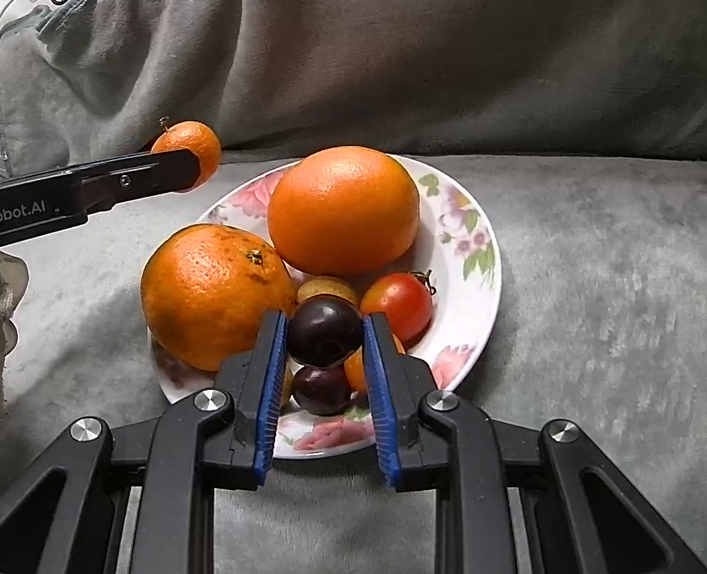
please estimate depth for the plate seen at (481, 259)
In centimetres, please.
=> 17.7 cm
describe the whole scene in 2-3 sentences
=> A white plate with a floral pattern sits on grey, plush-looking fabric and holds two big orange citrus fruits, a red tomato and some smaller fruits. A black gripper with blue pads reaches in from the bottom with a dark round fruit between its jaws. At the left, another black tool has a small orange fruit at its tip.
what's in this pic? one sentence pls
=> A gripper holds a dark round fruit over a floral plate of mixed fruit, while another black tool holds a small orange fruit off to the left.
What is the distance between the camera and the plum seen at (324, 332), in centimetres?
=> 11.8 cm
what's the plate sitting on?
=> a grey fabric surface
